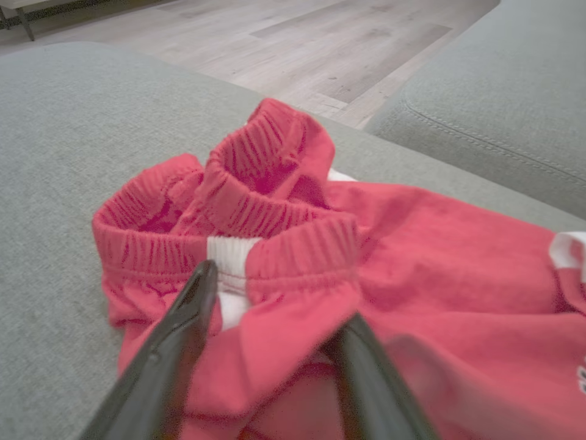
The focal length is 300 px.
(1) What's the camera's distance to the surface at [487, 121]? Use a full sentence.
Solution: The surface at [487, 121] has a depth from the camera of 34.2 centimeters.
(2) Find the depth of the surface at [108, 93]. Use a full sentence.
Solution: From the look of it, the surface at [108, 93] is 24.9 centimeters from the camera.
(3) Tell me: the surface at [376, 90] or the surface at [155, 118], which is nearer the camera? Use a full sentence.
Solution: Between the surface at [376, 90] and the surface at [155, 118], the one closer to the camera is the surface at [155, 118].
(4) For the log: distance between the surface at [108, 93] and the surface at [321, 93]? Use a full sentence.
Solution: From the surface at [108, 93] to the surface at [321, 93] it is 96.7 centimeters.
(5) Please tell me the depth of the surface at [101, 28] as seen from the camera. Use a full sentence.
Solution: The distance from the camera to the surface at [101, 28] is 149.5 centimeters.
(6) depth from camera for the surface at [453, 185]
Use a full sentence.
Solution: From the lens, the surface at [453, 185] is about 20.7 centimeters away.
